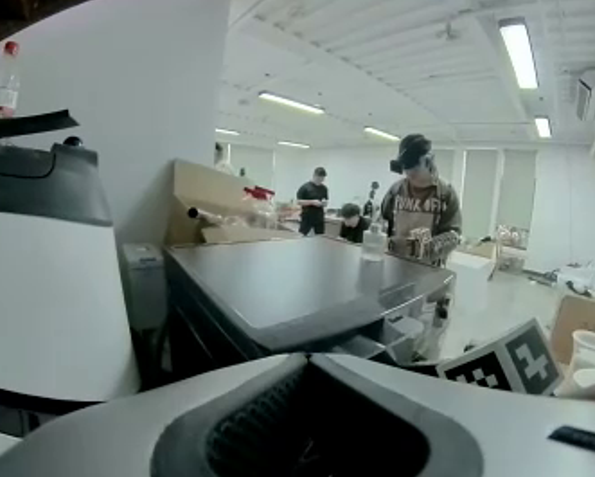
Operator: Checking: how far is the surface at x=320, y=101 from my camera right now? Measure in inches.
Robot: 164.1 in
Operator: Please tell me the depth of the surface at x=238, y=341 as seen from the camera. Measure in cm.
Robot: 34.9 cm
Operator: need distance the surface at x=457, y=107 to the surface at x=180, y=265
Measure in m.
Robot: 4.702 m
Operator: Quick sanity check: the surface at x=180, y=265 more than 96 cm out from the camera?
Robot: Nope
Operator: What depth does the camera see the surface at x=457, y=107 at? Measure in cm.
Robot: 367.4 cm
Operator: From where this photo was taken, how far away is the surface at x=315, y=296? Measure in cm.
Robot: 47.1 cm
